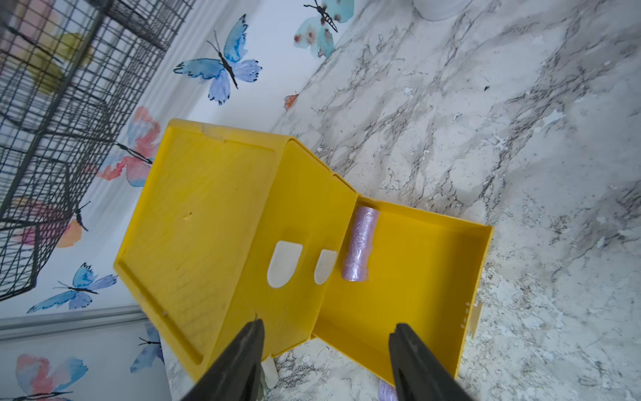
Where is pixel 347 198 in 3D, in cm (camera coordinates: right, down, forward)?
(2.9, -0.7, 26.9)

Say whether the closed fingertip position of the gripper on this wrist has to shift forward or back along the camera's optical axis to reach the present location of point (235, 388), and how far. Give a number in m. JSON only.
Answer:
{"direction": "back", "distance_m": 0.025}

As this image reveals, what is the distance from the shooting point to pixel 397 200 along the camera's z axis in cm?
34.5

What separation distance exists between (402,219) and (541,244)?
153 mm

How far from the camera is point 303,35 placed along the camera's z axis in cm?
43.3

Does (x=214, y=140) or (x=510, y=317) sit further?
(x=510, y=317)

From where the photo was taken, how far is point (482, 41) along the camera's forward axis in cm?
33.2

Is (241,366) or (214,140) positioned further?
(214,140)

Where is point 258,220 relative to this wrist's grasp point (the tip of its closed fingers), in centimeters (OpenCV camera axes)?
(-4.8, -4.0, 7.0)

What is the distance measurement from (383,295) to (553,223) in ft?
0.70

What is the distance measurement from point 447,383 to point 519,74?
391mm

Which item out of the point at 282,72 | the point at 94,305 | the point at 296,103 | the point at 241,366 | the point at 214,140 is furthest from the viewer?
the point at 94,305

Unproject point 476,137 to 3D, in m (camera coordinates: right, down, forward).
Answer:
(0.211, -0.087, 0.309)

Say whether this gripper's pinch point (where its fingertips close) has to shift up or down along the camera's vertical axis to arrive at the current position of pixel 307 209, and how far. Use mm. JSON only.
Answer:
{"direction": "up", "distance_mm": 46}

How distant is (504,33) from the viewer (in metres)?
0.32

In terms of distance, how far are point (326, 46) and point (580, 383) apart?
0.59 m

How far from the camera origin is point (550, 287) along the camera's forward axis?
9.58 inches

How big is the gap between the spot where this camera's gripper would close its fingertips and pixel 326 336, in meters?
0.24

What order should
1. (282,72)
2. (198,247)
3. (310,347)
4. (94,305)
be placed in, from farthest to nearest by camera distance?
(94,305)
(282,72)
(310,347)
(198,247)

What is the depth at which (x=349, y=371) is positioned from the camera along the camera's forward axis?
1.065 feet

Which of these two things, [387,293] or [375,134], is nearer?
[387,293]

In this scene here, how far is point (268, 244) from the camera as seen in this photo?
0.18 metres

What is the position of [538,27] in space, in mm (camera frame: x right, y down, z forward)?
(288, -222, 301)

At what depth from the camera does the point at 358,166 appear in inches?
15.35

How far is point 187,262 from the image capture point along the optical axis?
19.9 centimetres

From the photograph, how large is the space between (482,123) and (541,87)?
2.84 inches

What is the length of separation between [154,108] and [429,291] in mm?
500
